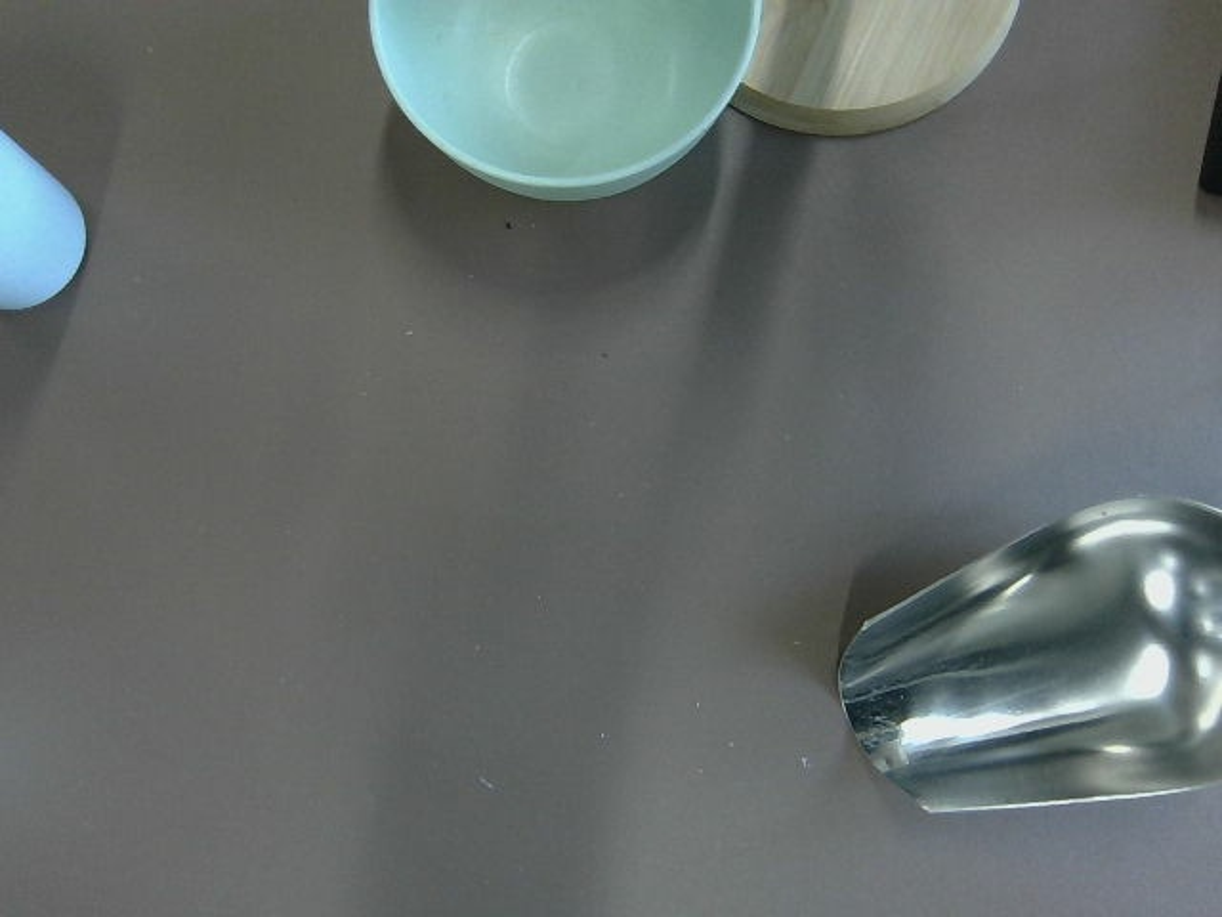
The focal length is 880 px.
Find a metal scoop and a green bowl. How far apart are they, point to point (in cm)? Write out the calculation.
Metal scoop: at (1051, 677), depth: about 30.9 cm
Green bowl: at (562, 100), depth: about 34.9 cm
Offset across the image: about 27.9 cm
Depth offset = 34.9 - 30.9 = 4.0 cm
Distance = sqrt(offset across the image^2 + depth offset^2) = sqrt(27.9^2 + 4.0^2) = 28.2 cm
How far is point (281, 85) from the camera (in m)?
0.36
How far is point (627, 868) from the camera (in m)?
0.33
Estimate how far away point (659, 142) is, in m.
0.33
